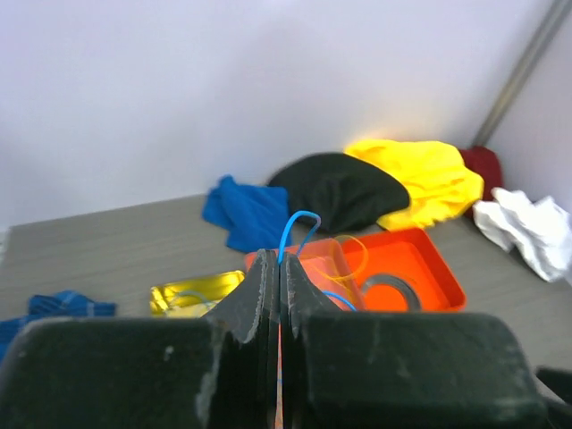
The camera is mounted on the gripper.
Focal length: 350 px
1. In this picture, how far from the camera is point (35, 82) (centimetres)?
54.4 centimetres
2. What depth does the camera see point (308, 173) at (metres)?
0.794 metres
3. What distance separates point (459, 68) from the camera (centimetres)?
74.5 centimetres
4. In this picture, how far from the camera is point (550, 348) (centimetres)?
62.6 centimetres
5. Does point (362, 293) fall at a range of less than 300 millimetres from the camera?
Nope
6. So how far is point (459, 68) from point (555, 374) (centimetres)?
62.3 centimetres
